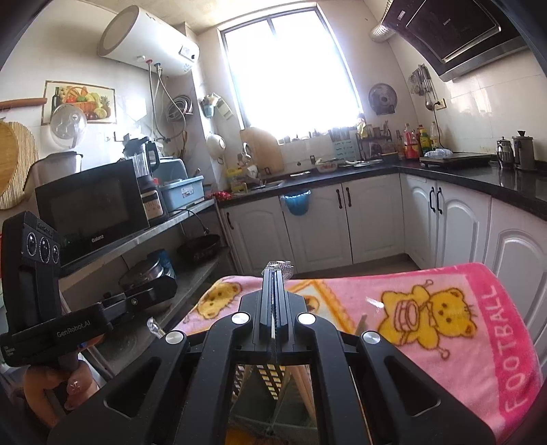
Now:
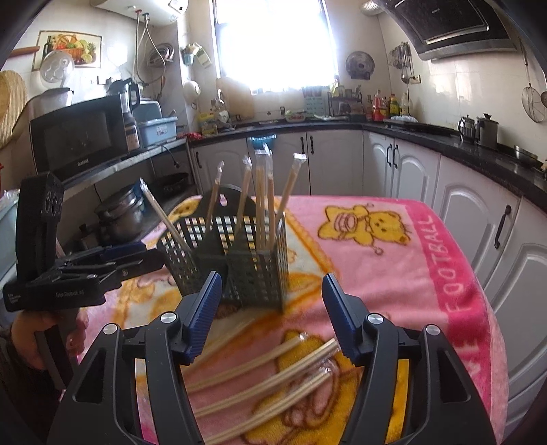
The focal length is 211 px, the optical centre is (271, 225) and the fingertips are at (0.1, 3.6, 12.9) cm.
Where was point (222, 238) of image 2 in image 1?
[268, 385]
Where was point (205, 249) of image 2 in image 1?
[249, 405]
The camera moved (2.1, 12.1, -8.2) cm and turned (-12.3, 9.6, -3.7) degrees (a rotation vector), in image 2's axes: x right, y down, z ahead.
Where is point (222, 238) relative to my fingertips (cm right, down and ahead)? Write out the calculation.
Same point in image 1: (268, 385)
Lens distortion: too large to triangulate
Depth ≈ 32.6 cm
Right of the camera ≈ -7.8 cm
Down from the camera ≈ 2.1 cm
Offset = (right, down, depth) - fingertips = (-7.8, 2.1, 32.6) - (0.1, 3.6, 12.9) = (-7.9, -1.5, 19.7) cm
Would the fingertips close on that exact spot? no
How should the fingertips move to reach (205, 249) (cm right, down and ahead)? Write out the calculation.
Same point in image 1: (249, 405)
Lens distortion: too large to triangulate
Depth ≈ 28.6 cm
Right of the camera ≈ -9.3 cm
Down from the camera ≈ 3.5 cm
Offset = (right, down, depth) - fingertips = (-9.3, 3.5, 28.6) - (0.1, 3.6, 12.9) = (-9.4, -0.1, 15.7) cm
Would the fingertips close on that exact spot? no
